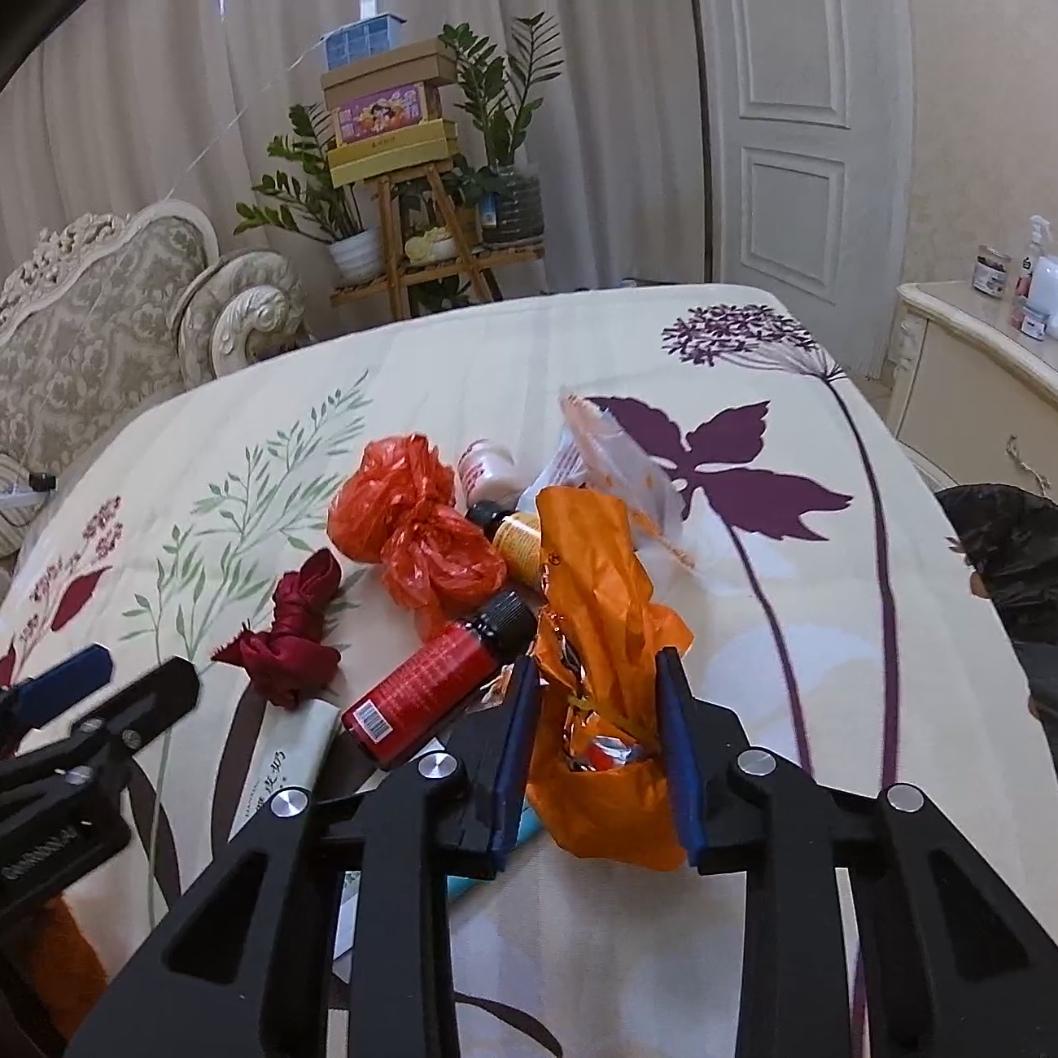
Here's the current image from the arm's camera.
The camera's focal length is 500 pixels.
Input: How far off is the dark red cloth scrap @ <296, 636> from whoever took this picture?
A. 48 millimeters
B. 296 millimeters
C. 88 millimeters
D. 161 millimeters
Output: D. 161 millimeters
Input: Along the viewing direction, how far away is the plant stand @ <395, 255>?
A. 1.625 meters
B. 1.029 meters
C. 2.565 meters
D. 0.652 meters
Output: B. 1.029 meters
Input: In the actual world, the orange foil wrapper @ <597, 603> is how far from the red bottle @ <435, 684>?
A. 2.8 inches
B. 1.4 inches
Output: A. 2.8 inches
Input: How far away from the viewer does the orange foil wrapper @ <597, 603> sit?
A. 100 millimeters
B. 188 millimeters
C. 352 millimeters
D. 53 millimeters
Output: A. 100 millimeters
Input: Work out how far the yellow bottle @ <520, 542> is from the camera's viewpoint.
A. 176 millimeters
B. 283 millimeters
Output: A. 176 millimeters
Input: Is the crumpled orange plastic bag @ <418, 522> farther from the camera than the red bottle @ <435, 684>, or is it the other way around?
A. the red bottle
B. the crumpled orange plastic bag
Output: B. the crumpled orange plastic bag
